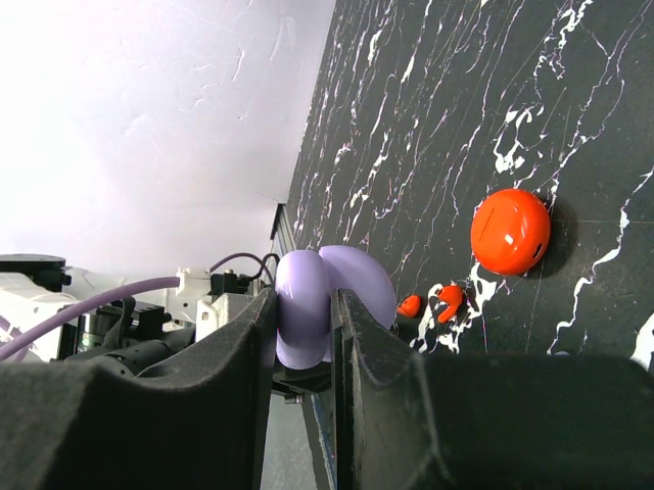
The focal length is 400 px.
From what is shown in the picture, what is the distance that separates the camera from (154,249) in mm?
898

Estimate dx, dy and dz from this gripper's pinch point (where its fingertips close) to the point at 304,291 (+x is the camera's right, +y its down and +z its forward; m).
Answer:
(0.000, -0.002, -0.006)

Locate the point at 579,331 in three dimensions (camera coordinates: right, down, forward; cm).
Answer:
(12.2, 4.0, 19.2)

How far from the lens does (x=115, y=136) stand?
2.466ft

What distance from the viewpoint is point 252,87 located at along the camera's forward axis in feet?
2.48

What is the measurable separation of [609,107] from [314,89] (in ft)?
2.11

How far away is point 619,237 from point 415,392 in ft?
0.61

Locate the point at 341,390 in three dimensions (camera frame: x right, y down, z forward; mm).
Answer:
(4, 38, 109)

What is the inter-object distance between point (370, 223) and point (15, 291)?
0.37 m

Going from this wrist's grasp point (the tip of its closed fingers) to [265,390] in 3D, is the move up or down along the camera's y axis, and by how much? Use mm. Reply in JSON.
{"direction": "down", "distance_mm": 21}

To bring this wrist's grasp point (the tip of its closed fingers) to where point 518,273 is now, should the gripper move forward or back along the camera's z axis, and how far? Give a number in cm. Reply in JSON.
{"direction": "forward", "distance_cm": 7.1}

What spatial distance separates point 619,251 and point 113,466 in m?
0.21

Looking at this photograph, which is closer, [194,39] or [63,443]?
[63,443]

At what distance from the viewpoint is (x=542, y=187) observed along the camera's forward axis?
8.84 inches

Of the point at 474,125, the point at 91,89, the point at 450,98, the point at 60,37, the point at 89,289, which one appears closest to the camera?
the point at 474,125

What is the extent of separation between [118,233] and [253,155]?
0.34 metres

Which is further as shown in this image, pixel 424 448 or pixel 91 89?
pixel 91 89

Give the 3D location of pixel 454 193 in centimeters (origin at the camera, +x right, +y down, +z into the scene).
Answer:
(9.5, -4.2, 30.1)

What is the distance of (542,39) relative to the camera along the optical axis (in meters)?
0.24

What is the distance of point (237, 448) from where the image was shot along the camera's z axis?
73mm

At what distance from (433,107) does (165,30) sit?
1.833ft

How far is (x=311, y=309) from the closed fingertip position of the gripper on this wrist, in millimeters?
9

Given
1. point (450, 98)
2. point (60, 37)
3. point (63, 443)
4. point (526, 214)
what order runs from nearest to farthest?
1. point (63, 443)
2. point (526, 214)
3. point (450, 98)
4. point (60, 37)

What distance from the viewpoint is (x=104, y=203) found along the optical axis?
815 millimetres

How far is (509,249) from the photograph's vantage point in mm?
214

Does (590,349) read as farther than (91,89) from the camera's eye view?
No

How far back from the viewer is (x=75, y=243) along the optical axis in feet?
2.78
